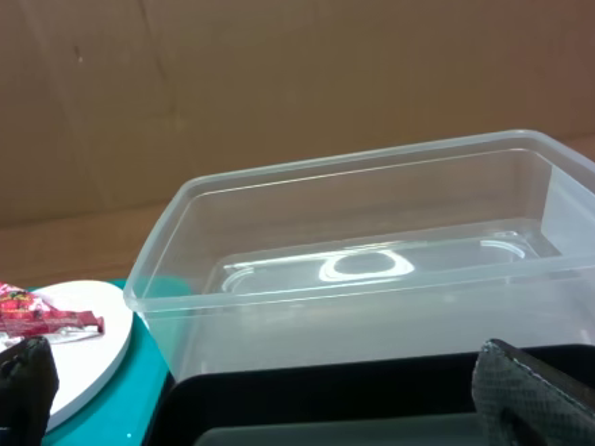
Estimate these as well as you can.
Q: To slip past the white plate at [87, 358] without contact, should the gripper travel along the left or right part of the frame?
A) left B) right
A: B) right
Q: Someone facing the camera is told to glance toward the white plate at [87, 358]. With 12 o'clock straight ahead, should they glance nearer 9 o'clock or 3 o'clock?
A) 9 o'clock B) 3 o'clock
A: B) 3 o'clock
